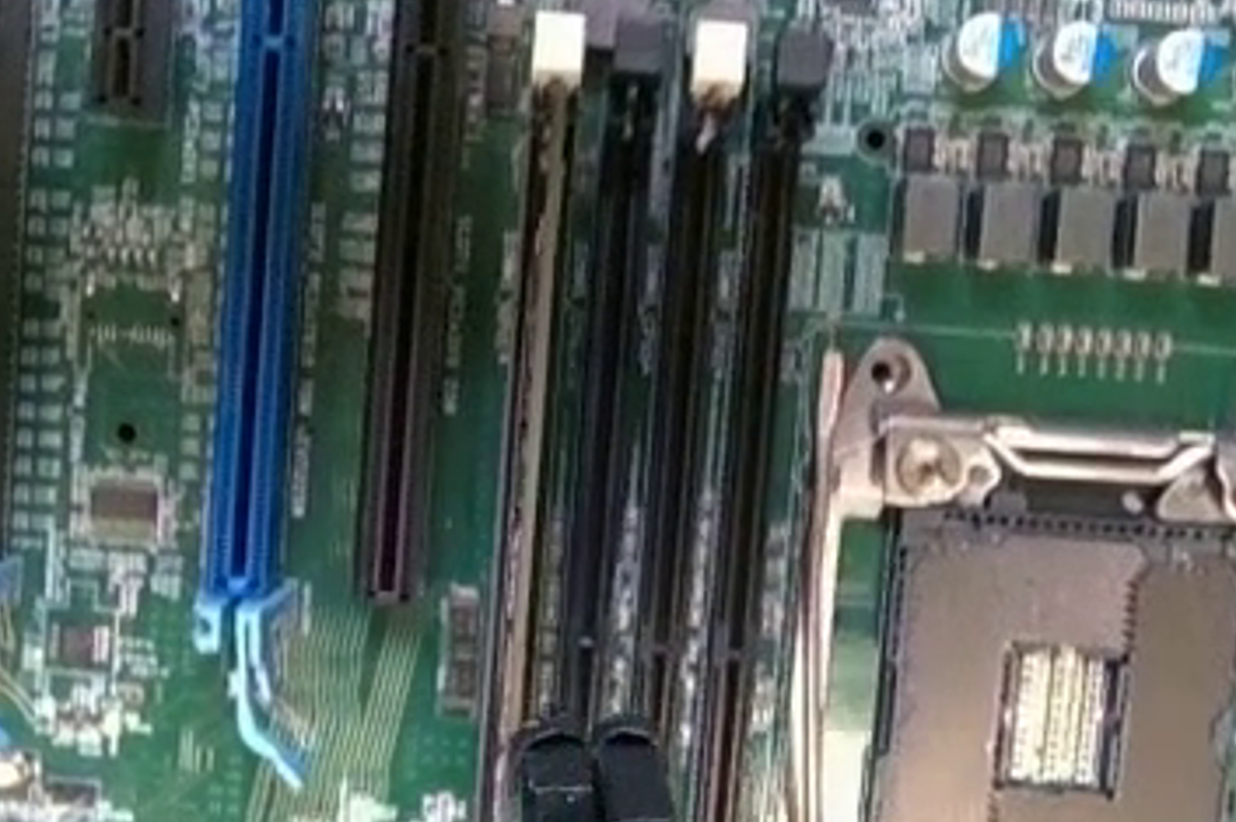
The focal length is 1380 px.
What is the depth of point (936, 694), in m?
0.19
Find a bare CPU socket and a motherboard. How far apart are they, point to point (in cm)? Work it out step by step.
Bare CPU socket: pixel (1076, 662), depth ≈ 19.2 cm
Motherboard: pixel (134, 337), depth ≈ 19.7 cm
Difference across the image ≈ 14.0 cm
Depth difference = 19.7 − 19.2 = 0.5 cm
Distance = √(difference across the image² + depth difference²) = √(14.0² + 0.5²) = 14.0 cm
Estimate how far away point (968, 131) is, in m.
0.19
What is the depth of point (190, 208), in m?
0.20
